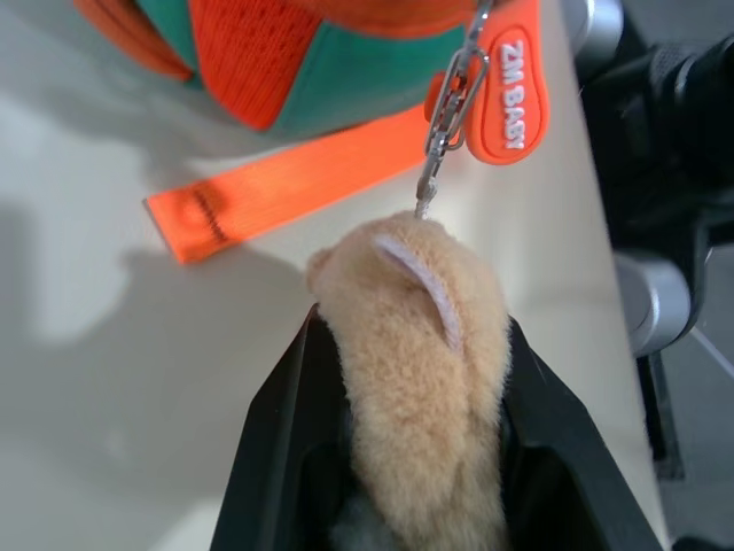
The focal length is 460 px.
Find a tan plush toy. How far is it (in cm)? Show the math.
Location: (411, 304)
Edges: (347, 393), (504, 376)
Size in pixels = √((504 - 347)² + (393 - 376)²) = 158 px
True size ≈ 2.2 cm
Depth = focal length · true size / size in pixels = 460 · 2.2 / 158 = 6.4 cm
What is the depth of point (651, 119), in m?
0.312
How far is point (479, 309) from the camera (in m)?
0.065
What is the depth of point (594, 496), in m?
0.054
